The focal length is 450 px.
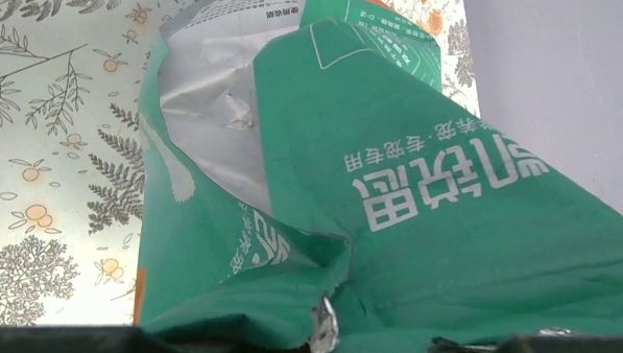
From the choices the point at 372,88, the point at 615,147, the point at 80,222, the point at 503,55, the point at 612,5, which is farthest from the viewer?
the point at 503,55

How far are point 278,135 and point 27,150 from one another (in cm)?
24.4

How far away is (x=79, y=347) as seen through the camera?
34mm

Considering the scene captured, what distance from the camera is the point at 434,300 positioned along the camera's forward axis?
8.1 centimetres

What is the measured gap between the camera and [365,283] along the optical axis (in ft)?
0.290

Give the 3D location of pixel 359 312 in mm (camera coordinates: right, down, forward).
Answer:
(9, 26, 84)

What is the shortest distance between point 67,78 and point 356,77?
25.6cm

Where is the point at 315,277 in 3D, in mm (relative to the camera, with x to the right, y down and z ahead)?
(1, 21, 95)

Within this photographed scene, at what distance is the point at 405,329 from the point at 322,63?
7.7 centimetres

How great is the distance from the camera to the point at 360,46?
126 millimetres

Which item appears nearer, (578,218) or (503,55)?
(578,218)

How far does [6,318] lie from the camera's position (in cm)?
28.9

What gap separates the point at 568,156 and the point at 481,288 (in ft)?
2.079

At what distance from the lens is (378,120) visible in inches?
4.23

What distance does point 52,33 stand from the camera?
11.75 inches

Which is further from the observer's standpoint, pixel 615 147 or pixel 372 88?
pixel 615 147

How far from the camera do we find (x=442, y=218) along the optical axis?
90 mm

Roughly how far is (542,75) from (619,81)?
94 mm

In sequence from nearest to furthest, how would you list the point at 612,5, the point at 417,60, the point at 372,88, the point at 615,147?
the point at 372,88, the point at 417,60, the point at 612,5, the point at 615,147

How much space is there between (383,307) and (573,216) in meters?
0.040

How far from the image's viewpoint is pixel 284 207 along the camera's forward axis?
0.102 meters

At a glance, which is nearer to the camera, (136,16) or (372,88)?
(372,88)

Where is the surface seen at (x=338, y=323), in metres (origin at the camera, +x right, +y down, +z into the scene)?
(0.005, 0.027, 0.082)
